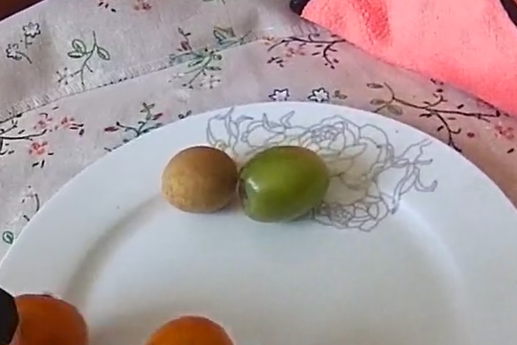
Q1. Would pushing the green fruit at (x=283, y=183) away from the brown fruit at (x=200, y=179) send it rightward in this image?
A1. Yes.

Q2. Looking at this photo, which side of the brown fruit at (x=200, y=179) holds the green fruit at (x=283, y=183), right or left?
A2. Right.

